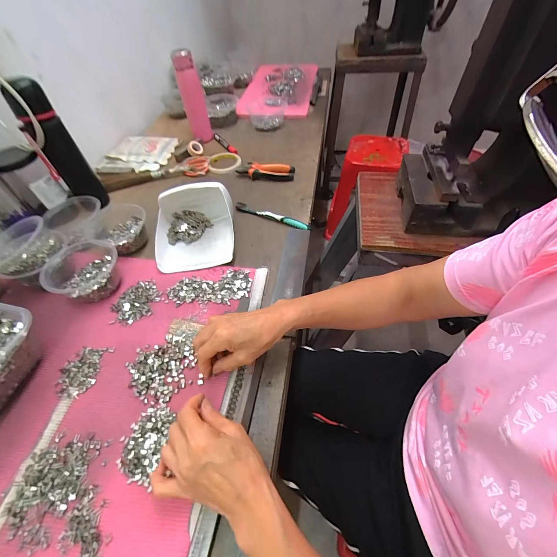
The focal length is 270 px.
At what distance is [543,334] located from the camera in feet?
0.737

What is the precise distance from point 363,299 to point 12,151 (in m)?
0.727

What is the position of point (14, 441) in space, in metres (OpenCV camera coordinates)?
(-0.335, 0.207, 0.348)

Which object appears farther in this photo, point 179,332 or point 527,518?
point 179,332

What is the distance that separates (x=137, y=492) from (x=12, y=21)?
4.070 feet

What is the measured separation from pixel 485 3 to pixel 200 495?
2.350 m

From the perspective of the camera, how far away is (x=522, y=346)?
0.793 feet

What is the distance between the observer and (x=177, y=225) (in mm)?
581

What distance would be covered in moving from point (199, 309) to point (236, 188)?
0.371 metres

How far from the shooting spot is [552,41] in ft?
1.196

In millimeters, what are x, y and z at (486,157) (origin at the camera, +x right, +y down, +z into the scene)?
(443, -257, 583)

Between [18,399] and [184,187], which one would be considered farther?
[184,187]

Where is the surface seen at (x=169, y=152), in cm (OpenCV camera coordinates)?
(-32.5, -37.5, 81.5)

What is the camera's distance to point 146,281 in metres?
0.497

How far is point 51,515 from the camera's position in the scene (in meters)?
0.299

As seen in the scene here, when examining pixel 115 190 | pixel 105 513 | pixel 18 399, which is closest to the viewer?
pixel 105 513

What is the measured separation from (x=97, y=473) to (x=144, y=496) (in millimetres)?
67

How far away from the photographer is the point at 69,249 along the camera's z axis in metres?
0.480

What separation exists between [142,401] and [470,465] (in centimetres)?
38.4

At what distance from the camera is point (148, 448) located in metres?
0.330

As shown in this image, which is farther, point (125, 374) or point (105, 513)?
point (125, 374)

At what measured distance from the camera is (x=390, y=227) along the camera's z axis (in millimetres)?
622

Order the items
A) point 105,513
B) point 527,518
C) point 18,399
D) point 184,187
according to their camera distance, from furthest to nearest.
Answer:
1. point 184,187
2. point 18,399
3. point 105,513
4. point 527,518
